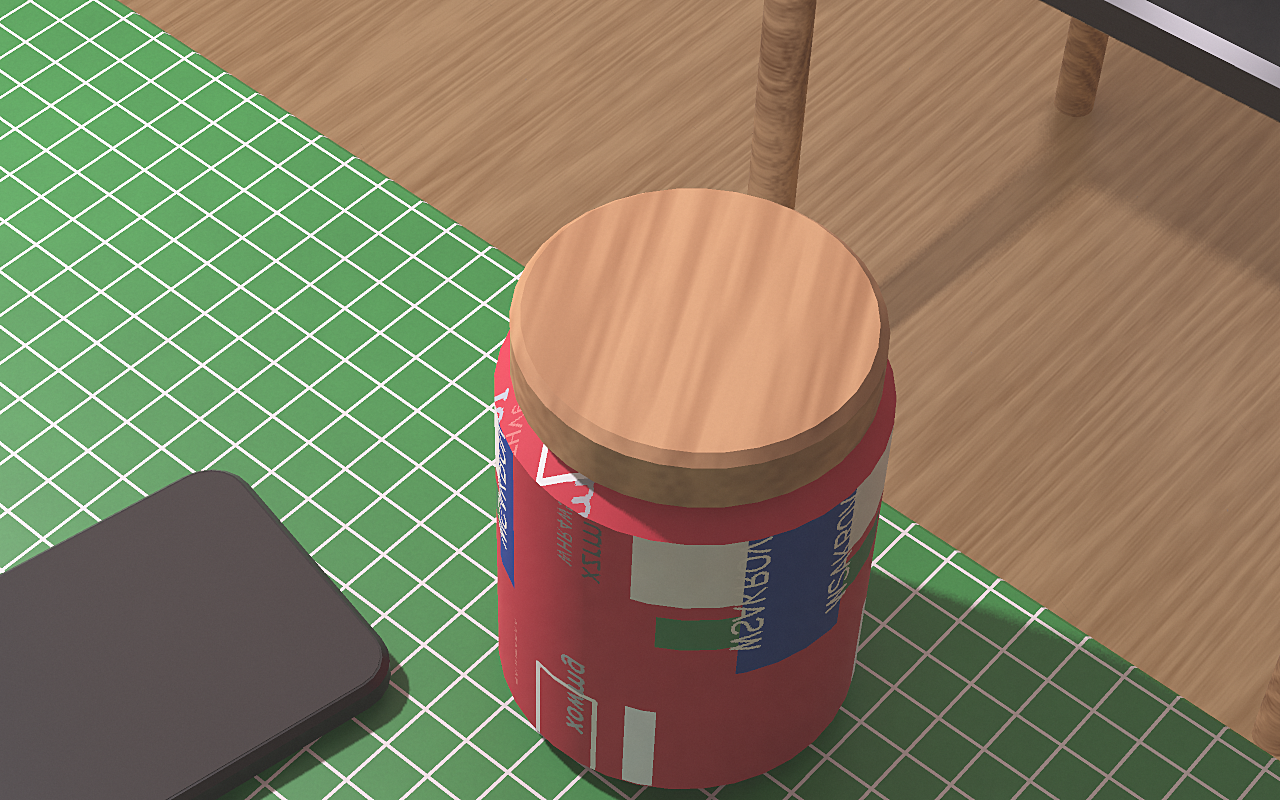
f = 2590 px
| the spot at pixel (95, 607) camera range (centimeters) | 55.0 |
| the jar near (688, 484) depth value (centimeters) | 45.8 |
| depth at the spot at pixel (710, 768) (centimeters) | 52.2 |
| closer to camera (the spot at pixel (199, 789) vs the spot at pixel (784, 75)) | spot at pixel (199, 789) |
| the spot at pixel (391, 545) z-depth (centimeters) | 57.4 |
